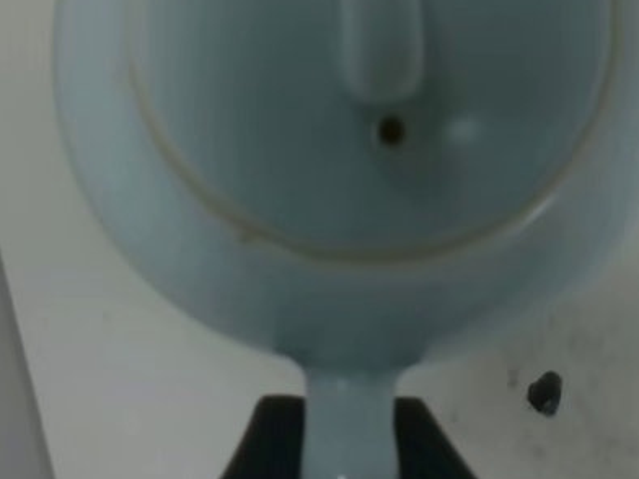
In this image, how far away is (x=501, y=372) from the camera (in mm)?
247

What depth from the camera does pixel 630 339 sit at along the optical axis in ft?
0.739

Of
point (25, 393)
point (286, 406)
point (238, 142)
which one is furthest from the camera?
point (25, 393)

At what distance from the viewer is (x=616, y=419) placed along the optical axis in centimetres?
23.2

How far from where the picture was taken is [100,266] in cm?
32.4

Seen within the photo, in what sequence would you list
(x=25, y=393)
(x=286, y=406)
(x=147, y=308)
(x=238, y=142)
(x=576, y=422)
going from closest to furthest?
(x=286, y=406) → (x=238, y=142) → (x=576, y=422) → (x=147, y=308) → (x=25, y=393)

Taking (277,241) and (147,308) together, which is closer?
(277,241)

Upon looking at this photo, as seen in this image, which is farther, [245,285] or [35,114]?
[35,114]

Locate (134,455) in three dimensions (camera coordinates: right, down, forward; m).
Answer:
(-0.062, 0.073, 0.339)

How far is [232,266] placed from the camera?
0.171 metres

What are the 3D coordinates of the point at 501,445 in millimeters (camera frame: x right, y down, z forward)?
(46, 52, 253)

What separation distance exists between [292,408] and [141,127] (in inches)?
2.88

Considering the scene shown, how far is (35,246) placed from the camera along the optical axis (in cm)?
34.1

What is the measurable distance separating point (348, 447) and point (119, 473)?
0.866 ft

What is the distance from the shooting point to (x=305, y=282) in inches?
6.71

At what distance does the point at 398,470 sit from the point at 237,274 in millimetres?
76

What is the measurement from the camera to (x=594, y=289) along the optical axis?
226 mm

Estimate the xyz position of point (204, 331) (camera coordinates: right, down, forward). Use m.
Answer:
(-0.035, 0.028, 0.304)

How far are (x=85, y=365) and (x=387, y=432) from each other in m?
0.257

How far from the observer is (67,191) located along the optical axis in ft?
1.062

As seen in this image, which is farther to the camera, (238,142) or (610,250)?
(610,250)

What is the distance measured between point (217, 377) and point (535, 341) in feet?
0.355

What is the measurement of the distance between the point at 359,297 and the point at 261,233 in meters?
0.020
